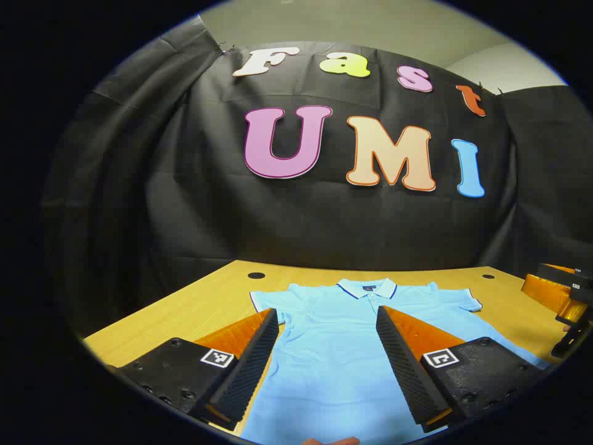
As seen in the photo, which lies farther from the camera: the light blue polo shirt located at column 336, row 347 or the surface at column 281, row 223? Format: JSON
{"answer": "surface at column 281, row 223"}
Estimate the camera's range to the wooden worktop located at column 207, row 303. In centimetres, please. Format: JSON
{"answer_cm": 36.7}
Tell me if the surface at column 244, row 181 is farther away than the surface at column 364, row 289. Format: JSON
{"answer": true}
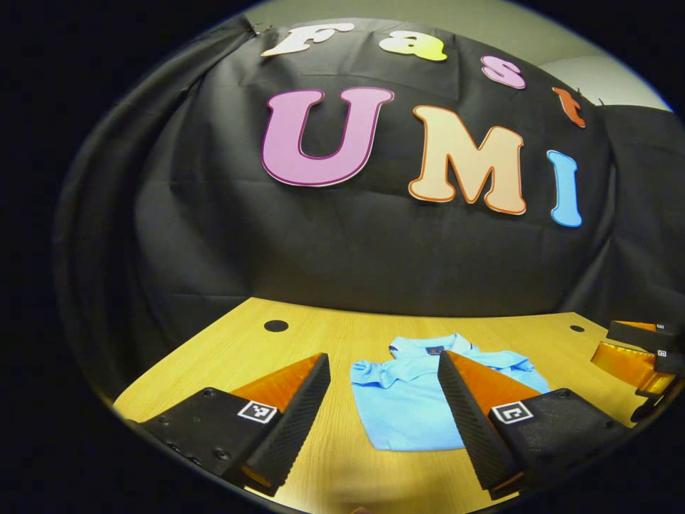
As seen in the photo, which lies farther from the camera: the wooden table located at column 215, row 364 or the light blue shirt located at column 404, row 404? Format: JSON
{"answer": "wooden table"}
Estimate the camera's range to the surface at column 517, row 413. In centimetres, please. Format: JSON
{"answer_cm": 4.9}
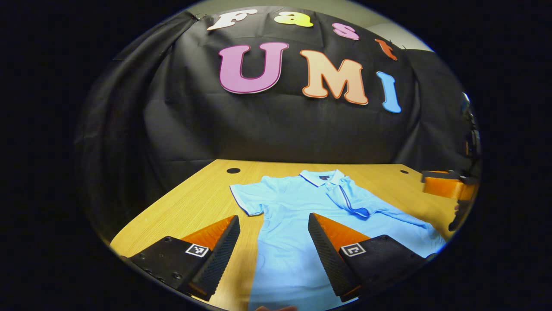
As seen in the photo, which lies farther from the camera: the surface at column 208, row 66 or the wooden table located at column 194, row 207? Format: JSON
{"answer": "surface at column 208, row 66"}
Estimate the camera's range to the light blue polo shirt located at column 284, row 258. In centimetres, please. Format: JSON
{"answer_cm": 14.9}
